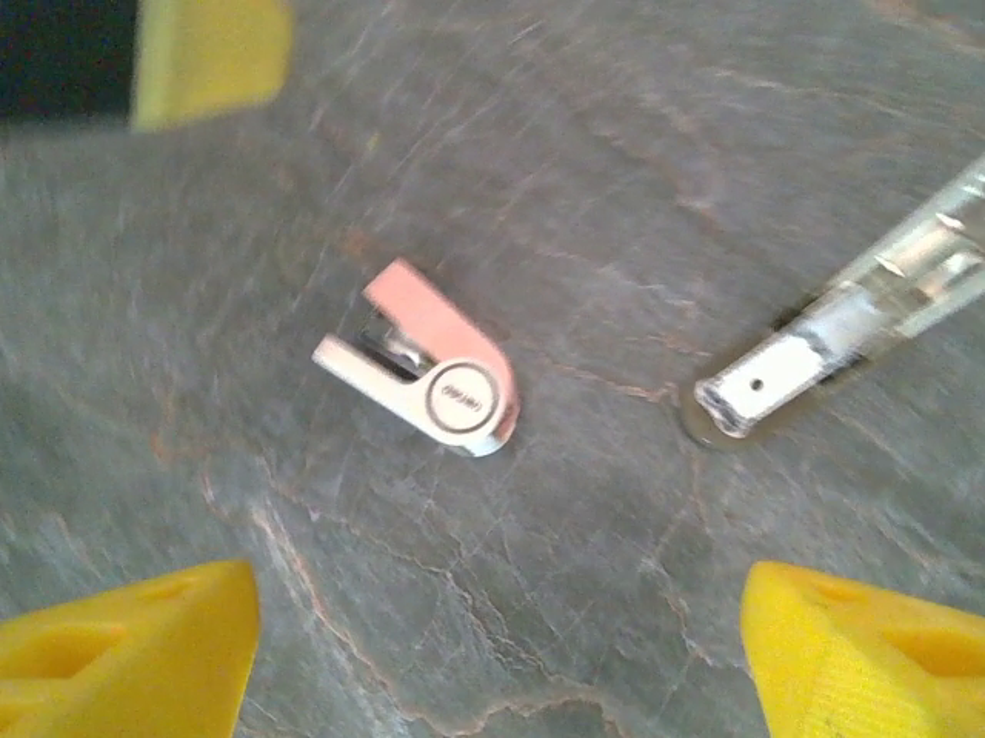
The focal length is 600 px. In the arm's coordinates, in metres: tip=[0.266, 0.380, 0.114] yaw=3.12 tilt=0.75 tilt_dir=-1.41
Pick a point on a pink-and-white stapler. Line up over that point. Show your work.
Pink-and-white stapler: at (417, 377)
Going straight down, the gripper lands at: (551, 563)
Gap right in the image: about -0.040 m
Gap up in the image: about 0.057 m
Image right, in the arm's axes = (cos(yaw), sin(yaw)) = (cos(3.12), sin(3.12)) = (-1.000, 0.022)
Image up, in the arm's axes = (-sin(yaw), cos(yaw)) = (-0.022, -1.000)
Move = gap right * image right + gap up * image up = -0.040 * (-1.000, 0.022) + 0.057 * (-0.022, -1.000) = (0.039, -0.058) m
Target = tip + move = (0.266, 0.380) + (0.039, -0.058) = (0.305, 0.322) m
Distance to move = sqrt(0.039^2 + (-0.058)^2) = 0.070 m
Already lined up (within 0.02 m)? 0.070 >= 0.02, so no
